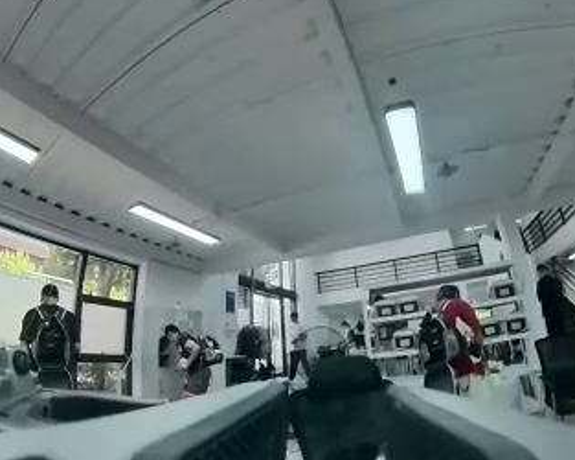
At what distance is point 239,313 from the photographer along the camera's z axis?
5495 mm

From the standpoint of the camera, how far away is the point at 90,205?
3.23 meters

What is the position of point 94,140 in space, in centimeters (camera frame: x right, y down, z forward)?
(-156.8, -72.6, 204.7)

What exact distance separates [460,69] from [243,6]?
1.47 m

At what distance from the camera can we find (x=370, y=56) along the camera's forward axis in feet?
5.26

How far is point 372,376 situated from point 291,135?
1932mm

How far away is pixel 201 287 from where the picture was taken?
5213 mm

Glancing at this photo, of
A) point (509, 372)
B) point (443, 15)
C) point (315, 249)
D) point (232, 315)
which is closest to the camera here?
point (443, 15)

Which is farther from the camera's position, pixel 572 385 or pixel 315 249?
pixel 315 249

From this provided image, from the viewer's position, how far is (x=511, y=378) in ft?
5.76

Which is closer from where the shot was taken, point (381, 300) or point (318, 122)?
point (318, 122)

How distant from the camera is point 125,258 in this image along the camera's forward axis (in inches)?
166.49

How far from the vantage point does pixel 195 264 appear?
5.17m

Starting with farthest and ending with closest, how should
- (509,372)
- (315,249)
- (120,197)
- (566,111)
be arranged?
(315,249) > (120,197) > (509,372) > (566,111)

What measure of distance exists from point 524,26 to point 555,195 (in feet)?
9.30

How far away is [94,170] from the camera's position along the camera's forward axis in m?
2.59

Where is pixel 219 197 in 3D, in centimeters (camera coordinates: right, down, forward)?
(-78.2, -37.1, 321.7)

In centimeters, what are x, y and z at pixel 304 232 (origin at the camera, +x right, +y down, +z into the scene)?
(24.4, 4.0, 421.9)

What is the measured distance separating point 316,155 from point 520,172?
8.238 ft

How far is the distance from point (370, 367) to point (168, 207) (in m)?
3.05

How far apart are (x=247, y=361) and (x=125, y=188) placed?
12.819 feet

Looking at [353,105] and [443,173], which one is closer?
[353,105]

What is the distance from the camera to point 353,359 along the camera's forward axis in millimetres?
1187
